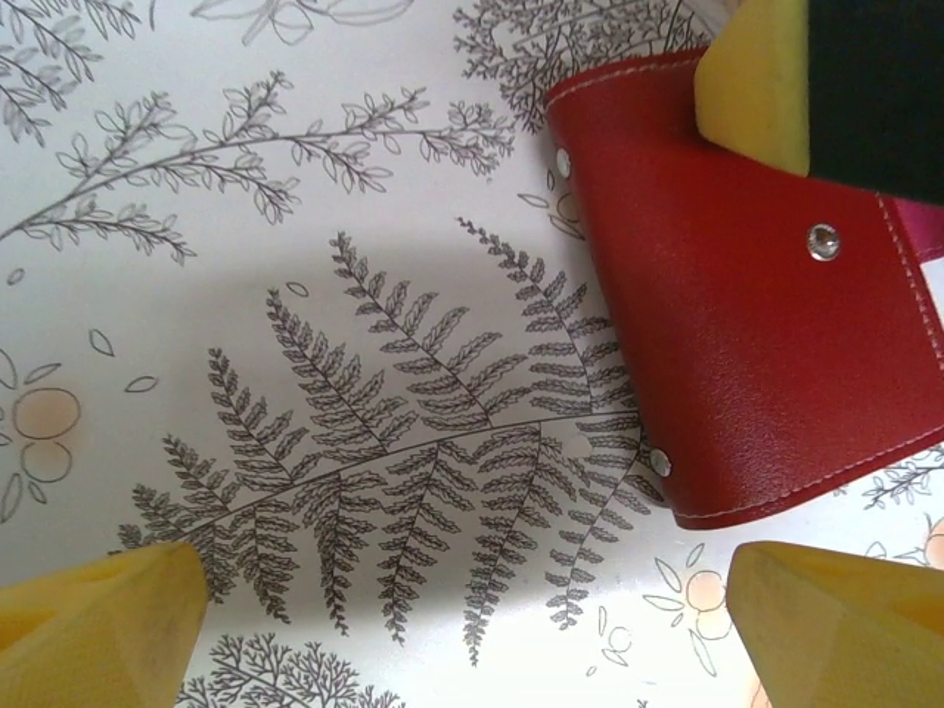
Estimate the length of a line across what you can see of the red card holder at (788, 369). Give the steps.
Real size: about 6.9 cm
Opposite edges: (610, 314), (903, 222)
Size in pixels = sqrt((903 - 610)^2 + (314 - 222)^2) = 307 px
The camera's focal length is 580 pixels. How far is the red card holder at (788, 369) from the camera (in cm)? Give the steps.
Distance from the camera = focal length * real size / size in pixels = 580 * 6.9 / 307 = 13.0 cm
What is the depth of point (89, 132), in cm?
12.5
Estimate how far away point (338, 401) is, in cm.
13.0
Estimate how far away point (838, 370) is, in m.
0.124
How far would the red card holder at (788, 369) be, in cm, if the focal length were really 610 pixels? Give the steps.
Distance from the camera = focal length * real size / size in pixels = 610 * 6.9 / 307 = 13.7 cm
